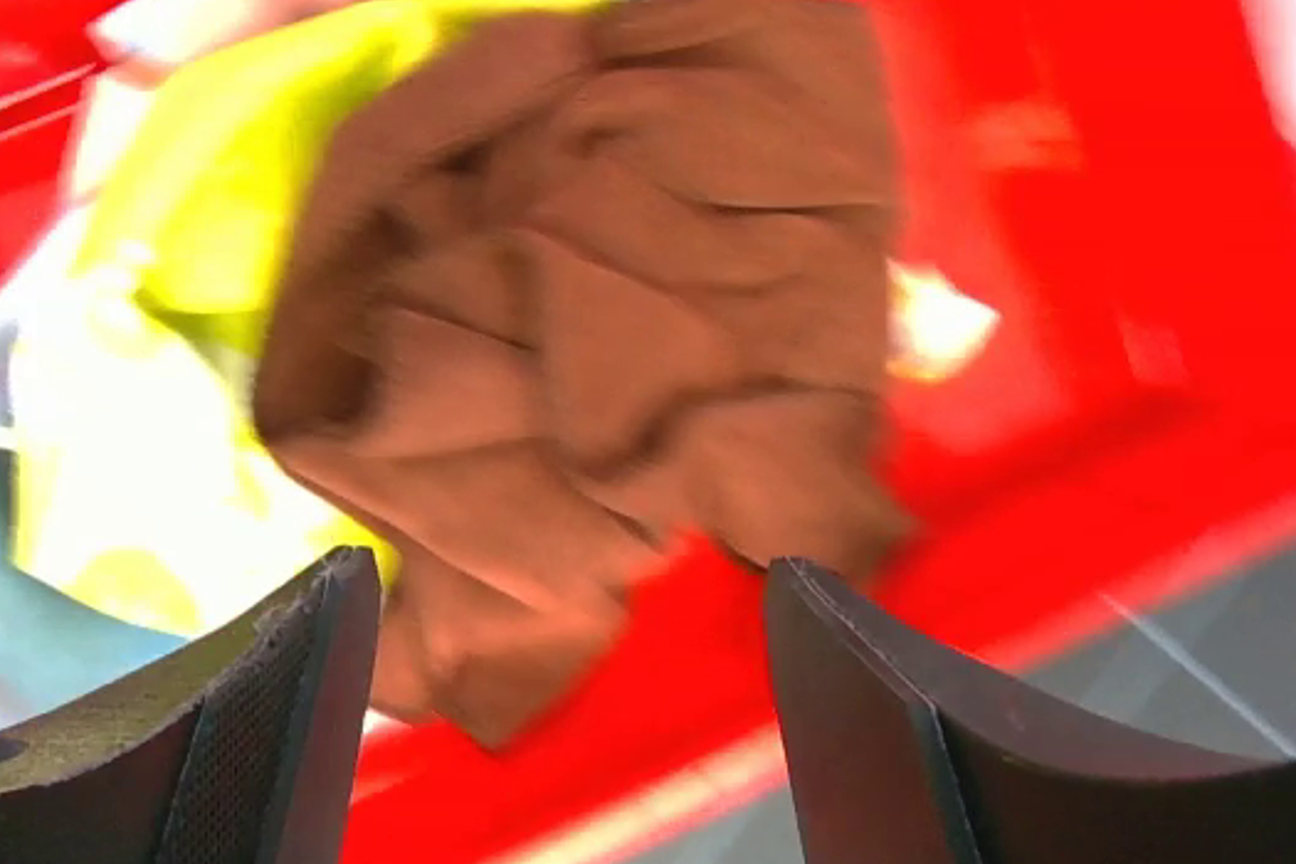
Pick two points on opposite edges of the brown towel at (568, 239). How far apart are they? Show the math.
Real size ≈ 16.3 cm
Edges: (480, 31), (691, 528)
Size in pixels = √((691 − 480)² + (528 − 31)²) = 540 px
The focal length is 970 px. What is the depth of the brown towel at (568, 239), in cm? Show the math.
Depth = focal length × real size / size in pixels = 970 × 16.3 / 540 = 29.3 cm
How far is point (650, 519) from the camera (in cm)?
30.1
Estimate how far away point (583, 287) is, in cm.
27.1
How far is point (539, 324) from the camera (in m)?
0.27
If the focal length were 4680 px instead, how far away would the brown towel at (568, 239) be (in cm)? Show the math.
Depth = focal length × real size / size in pixels = 4680 × 16.3 / 540 = 141.3 cm
